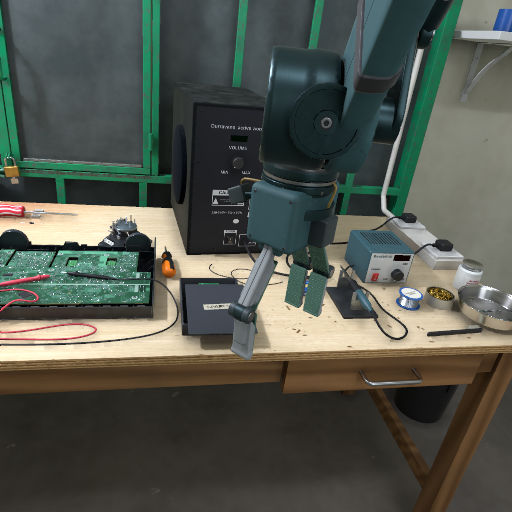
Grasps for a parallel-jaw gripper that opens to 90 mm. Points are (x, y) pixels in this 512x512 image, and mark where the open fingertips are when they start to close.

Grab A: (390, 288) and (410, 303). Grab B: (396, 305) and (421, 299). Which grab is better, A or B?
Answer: B

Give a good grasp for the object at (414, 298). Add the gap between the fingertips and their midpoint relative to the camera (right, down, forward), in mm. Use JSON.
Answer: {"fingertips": [[392, 296], [425, 307]], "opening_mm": 74, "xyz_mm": [350, 106, 992]}

